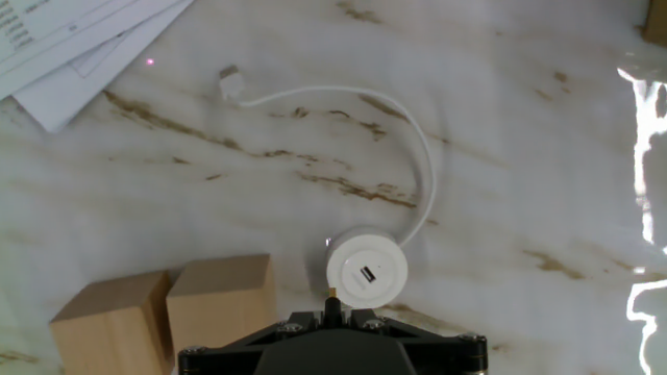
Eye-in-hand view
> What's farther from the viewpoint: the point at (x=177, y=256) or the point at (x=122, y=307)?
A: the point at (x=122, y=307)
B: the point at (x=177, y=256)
B
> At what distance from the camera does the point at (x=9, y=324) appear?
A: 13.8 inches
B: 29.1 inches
A
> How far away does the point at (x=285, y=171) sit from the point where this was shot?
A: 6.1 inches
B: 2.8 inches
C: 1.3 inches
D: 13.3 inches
D
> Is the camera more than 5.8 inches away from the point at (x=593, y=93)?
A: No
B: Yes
B
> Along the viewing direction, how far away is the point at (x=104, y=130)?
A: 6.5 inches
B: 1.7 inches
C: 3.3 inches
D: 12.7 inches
D
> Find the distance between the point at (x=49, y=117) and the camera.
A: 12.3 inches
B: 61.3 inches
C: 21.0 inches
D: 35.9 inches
A
